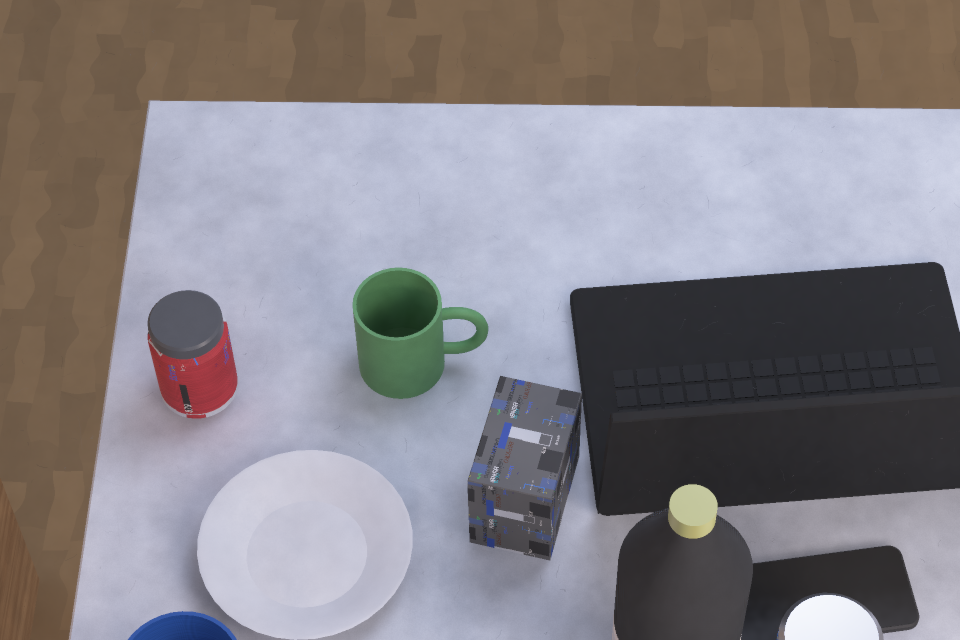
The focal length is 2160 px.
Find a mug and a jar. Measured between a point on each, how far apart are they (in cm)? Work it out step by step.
Mug: pixel (403, 315), depth ≈ 178.5 cm
Jar: pixel (192, 354), depth ≈ 167.9 cm
Difference in the image plane ≈ 16.3 cm
Depth difference = 178.5 - 167.9 = 10.6 cm
Distance = √(difference in the image plane² + depth difference²) = √(16.3² + 10.6²) = 19.4 cm
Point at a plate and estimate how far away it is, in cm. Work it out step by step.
Location: (304, 544)
Edges: (197, 545), (412, 545)
Span in the image = 412 - 197 = 215 px
True span ≈ 16.6 cm
Distance = focal length · true span / span in the image = 2160 · 16.6 / 215 = 166.8 cm
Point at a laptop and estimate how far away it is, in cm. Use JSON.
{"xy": [767, 362], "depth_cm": 176.4}
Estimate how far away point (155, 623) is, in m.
1.538
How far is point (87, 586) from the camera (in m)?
1.670
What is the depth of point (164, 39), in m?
3.266
